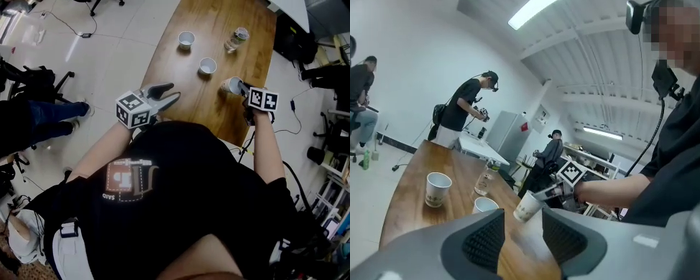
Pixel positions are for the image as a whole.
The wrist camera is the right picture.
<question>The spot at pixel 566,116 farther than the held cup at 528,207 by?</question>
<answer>Subtracting the depth of the held cup at 528,207 from that of the spot at pixel 566,116 gives 328 cm.</answer>
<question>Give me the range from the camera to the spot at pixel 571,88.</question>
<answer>The distance from the camera to the spot at pixel 571,88 comes out to 255 cm.</answer>
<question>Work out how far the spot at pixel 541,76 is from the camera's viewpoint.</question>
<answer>The scene depth at the spot at pixel 541,76 is 261 cm.</answer>
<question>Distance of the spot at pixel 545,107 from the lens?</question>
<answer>The distance from the camera to the spot at pixel 545,107 comes out to 269 cm.</answer>
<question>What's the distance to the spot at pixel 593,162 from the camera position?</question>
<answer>The scene depth at the spot at pixel 593,162 is 324 cm.</answer>
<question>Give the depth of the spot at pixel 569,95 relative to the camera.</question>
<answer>Along the camera's viewing axis, the spot at pixel 569,95 is 275 cm out.</answer>
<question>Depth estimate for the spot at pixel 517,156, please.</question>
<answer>The spot at pixel 517,156 has a depth from the camera of 212 cm.</answer>
